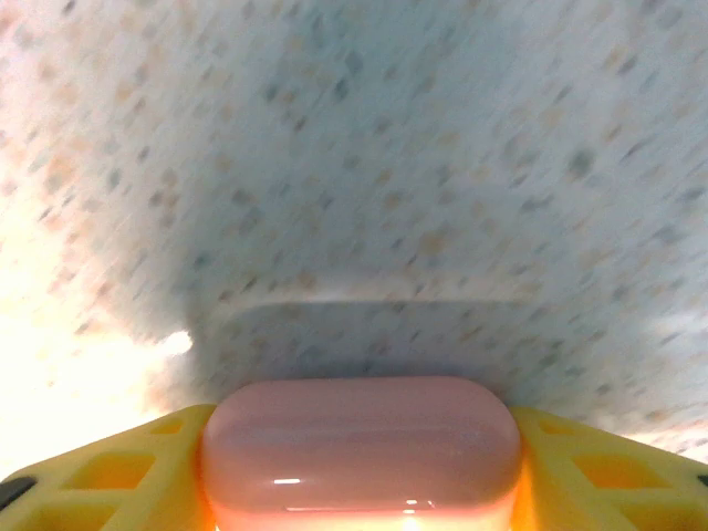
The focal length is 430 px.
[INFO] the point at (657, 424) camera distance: 3.6 in
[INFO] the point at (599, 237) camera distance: 2.9 in
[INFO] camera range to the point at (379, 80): 2.6 in
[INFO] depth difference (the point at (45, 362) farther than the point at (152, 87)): 1.0 in
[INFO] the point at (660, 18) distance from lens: 2.4 in
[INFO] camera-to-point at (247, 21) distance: 2.5 in
